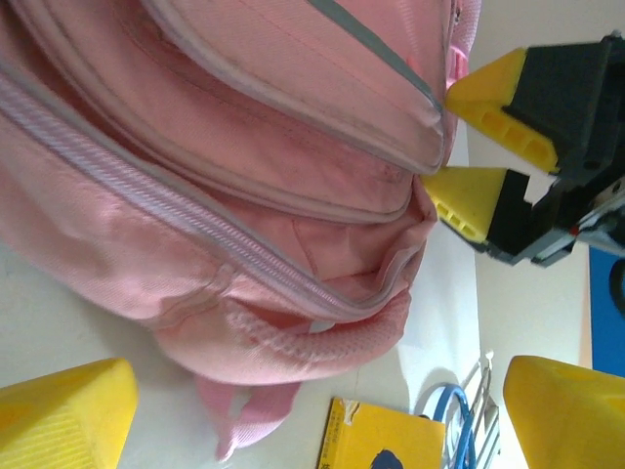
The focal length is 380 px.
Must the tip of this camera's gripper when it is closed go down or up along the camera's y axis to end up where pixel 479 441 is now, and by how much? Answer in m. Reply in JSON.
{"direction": "down", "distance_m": 0.255}

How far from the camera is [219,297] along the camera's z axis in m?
0.118

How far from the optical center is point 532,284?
0.558 m

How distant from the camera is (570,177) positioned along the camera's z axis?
17.1 cm

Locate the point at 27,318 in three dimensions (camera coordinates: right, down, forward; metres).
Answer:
(-0.090, 0.027, 0.119)

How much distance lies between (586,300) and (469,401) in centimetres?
21.7

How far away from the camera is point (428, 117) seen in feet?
0.697

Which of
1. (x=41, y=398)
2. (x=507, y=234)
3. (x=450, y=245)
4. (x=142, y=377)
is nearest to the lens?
(x=41, y=398)

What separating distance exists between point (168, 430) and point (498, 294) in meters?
0.552

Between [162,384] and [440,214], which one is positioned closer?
[162,384]

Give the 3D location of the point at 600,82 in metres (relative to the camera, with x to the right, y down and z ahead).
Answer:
(0.124, -0.065, 0.164)

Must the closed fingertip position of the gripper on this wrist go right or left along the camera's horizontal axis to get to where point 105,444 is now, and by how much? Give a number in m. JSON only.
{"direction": "left", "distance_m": 0.047}

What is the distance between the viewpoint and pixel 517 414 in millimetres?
89

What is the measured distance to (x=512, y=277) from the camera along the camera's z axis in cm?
57.2

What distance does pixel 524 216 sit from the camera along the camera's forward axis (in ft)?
0.842

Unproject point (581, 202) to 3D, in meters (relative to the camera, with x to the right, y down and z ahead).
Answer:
(0.146, -0.016, 0.207)

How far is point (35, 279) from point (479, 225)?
24.5 centimetres

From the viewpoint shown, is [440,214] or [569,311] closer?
[440,214]

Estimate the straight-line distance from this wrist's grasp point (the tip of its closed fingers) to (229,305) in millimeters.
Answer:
39

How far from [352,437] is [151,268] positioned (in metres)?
0.198

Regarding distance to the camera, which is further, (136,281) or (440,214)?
(440,214)

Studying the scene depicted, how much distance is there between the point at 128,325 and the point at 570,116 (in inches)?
7.79

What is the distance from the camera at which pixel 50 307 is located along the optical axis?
124 mm

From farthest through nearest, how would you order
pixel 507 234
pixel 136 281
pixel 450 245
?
pixel 450 245 > pixel 507 234 > pixel 136 281

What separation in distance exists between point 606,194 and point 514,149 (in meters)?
0.050

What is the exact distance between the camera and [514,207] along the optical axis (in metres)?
0.259

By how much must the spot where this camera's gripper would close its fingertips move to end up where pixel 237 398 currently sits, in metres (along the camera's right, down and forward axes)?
(-0.038, 0.044, 0.088)
